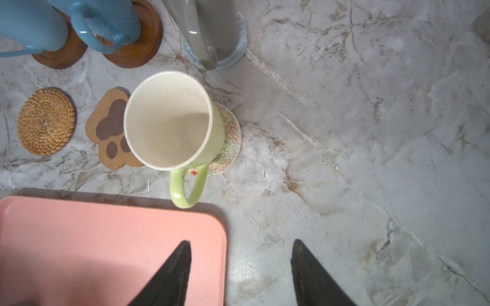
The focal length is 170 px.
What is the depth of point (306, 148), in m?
0.242
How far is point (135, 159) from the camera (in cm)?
26.0
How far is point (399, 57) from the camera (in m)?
0.238
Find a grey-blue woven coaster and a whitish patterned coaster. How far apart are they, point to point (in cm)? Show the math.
Grey-blue woven coaster: pixel (239, 50), depth: about 25.7 cm
Whitish patterned coaster: pixel (230, 138), depth: about 24.7 cm
Offset across the image: about 12.4 cm
Depth offset = 25.7 - 24.7 = 1.0 cm
Total distance = sqrt(offset across the image^2 + depth offset^2) = sqrt(12.4^2 + 1.0^2) = 12.4 cm
